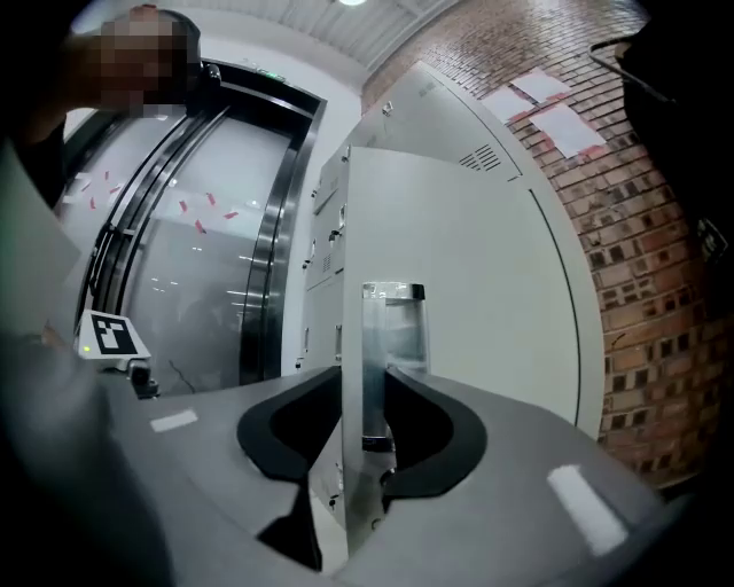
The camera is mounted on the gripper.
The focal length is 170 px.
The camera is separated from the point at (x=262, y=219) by 82.3 centimetres.
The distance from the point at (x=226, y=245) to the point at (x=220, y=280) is 17.4 centimetres.
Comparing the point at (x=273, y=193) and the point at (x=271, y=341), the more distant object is the point at (x=273, y=193).
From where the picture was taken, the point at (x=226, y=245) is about 70.1 centimetres away.
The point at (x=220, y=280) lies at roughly 67.0 centimetres from the camera.
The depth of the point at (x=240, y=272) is 72.9 centimetres.
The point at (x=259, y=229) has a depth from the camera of 81.1 centimetres.
